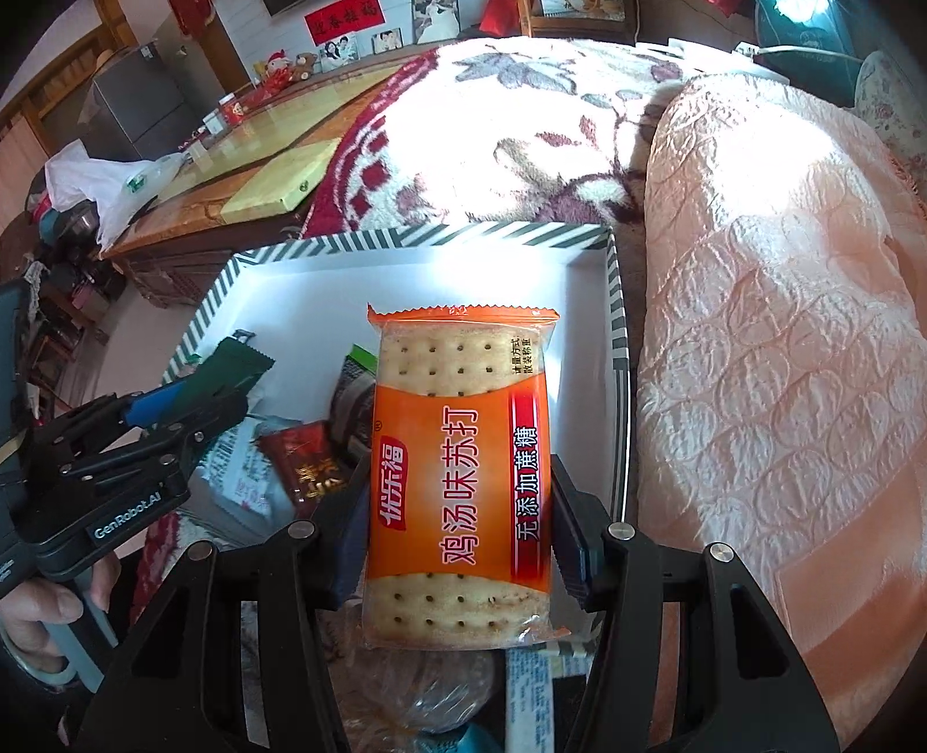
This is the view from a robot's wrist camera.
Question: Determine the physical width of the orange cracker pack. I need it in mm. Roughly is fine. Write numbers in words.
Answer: fifty-one millimetres

